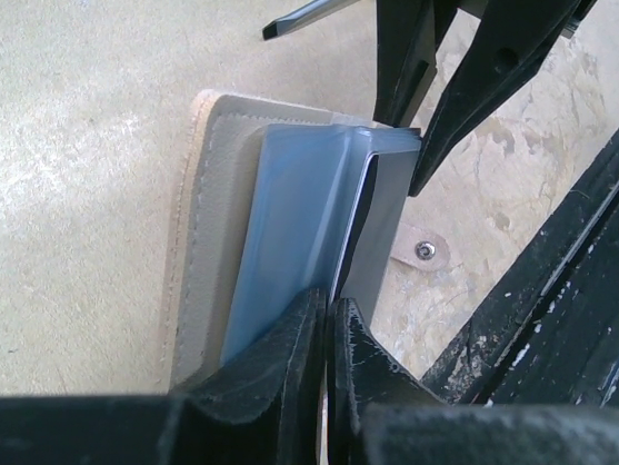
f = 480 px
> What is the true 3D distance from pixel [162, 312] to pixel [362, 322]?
107 millimetres
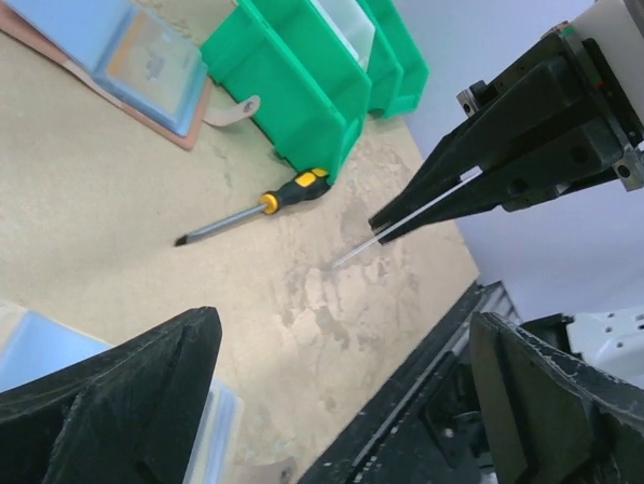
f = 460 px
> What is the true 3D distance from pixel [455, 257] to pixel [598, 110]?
531 millimetres
